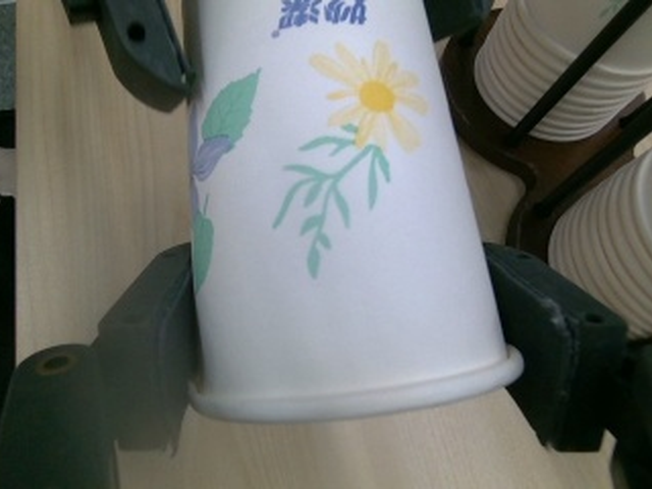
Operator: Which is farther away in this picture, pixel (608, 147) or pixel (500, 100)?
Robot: Pixel (500, 100).
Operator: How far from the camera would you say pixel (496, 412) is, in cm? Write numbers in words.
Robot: Eighteen centimetres.
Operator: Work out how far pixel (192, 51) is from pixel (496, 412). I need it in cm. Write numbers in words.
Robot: Seventeen centimetres.
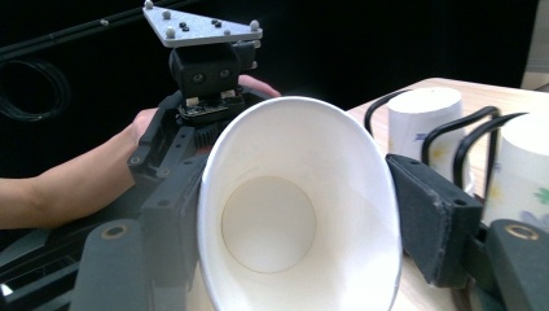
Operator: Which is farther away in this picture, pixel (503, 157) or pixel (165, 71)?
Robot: Pixel (165, 71).
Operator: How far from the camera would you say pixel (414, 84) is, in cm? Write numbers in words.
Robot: Sixty-four centimetres.
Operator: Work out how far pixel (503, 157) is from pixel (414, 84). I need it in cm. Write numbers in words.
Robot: Fifty-five centimetres.
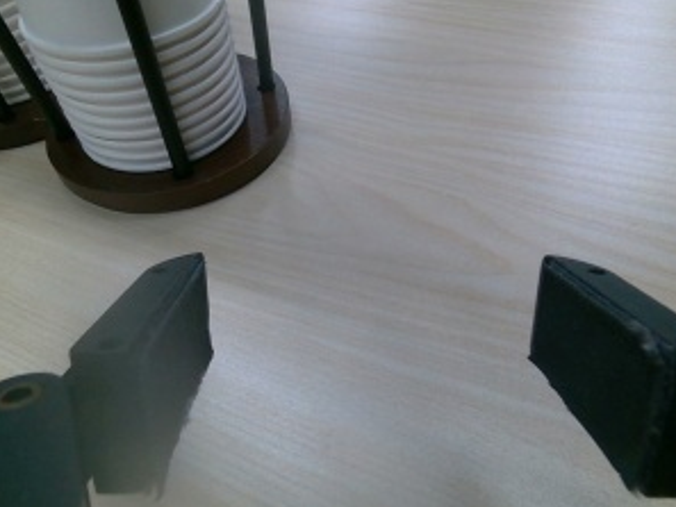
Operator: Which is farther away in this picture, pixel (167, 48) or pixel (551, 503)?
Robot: Pixel (167, 48).
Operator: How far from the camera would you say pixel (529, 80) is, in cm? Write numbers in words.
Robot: Twenty-four centimetres.
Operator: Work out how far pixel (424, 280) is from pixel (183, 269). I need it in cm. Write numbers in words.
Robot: Ten centimetres.
